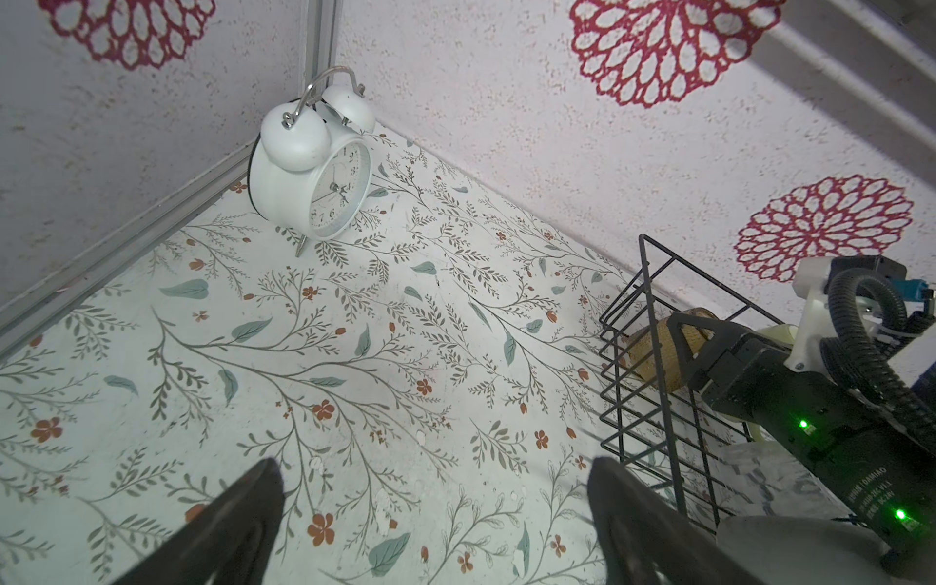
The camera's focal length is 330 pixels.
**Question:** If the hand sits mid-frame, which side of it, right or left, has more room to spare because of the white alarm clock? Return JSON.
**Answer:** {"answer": "right"}

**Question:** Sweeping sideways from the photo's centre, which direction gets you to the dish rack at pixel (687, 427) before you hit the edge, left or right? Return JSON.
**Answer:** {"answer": "right"}

